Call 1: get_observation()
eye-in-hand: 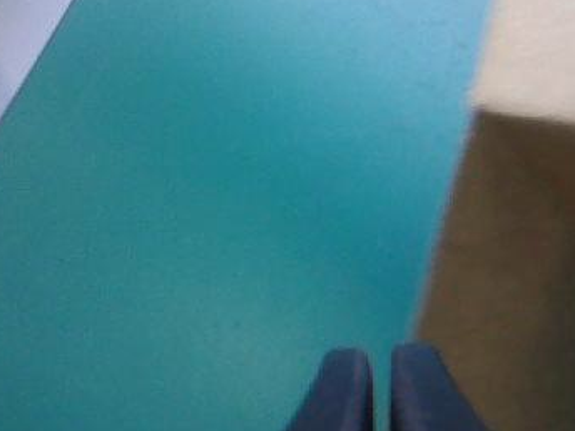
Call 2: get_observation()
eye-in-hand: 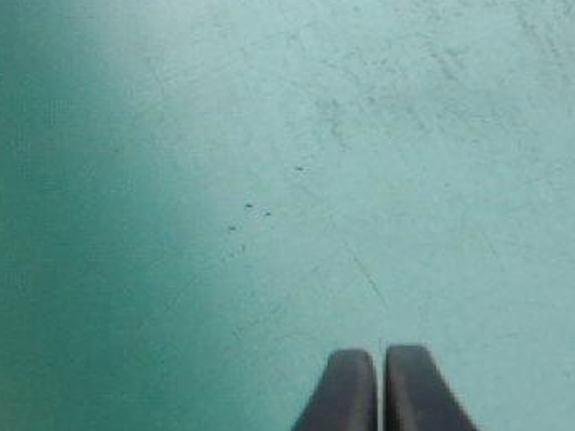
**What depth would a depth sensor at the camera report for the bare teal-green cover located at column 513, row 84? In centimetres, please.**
40.0 centimeters

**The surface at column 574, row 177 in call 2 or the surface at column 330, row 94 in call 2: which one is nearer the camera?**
the surface at column 574, row 177 in call 2

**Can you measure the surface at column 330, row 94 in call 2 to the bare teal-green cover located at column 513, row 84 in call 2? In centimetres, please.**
9.2 centimeters

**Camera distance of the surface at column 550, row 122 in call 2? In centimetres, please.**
38.0 centimeters

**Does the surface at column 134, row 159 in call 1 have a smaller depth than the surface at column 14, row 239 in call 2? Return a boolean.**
false

